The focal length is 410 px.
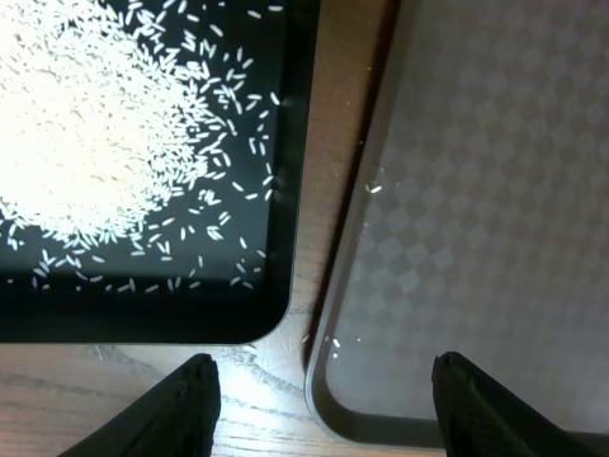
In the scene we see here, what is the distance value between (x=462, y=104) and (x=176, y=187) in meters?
0.162

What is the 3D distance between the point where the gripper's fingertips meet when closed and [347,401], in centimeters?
18.2

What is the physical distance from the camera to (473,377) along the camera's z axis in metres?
0.076

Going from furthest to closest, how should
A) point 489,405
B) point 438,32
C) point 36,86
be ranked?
point 438,32 > point 36,86 > point 489,405

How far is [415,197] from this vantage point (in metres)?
0.235

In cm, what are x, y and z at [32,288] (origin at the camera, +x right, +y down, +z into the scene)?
(-13.9, 3.1, 21.5)

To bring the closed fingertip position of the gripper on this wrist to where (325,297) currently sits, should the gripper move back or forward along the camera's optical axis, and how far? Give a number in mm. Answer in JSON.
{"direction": "forward", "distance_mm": 145}

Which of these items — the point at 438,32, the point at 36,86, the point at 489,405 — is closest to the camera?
the point at 489,405

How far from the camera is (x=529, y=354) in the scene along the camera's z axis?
10.75 inches

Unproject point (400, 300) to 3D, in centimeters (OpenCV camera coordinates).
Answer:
(5.9, 4.4, 24.9)

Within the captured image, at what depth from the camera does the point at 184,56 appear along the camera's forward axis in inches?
7.90

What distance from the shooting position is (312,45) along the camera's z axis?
0.197 metres

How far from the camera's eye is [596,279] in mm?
268

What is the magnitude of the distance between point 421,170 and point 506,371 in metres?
0.154

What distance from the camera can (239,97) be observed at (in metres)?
0.209

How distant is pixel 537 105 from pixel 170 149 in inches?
8.16

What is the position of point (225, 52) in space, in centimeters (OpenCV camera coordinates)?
(-3.9, -8.6, 20.3)

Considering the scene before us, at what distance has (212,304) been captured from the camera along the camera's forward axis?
229 mm

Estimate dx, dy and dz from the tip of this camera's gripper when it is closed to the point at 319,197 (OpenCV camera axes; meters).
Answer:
(0.005, -0.051, 0.133)

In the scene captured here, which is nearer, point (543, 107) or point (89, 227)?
point (89, 227)

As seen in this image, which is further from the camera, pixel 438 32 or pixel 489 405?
pixel 438 32

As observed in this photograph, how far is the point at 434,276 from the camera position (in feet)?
0.816

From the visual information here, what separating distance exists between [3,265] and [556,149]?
31.2cm

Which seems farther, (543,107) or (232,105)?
(543,107)

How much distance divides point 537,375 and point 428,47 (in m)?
0.229

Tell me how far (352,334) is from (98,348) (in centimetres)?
14.3

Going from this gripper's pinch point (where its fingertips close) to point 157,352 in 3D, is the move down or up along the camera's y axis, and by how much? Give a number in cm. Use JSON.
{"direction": "down", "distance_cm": 3.6}
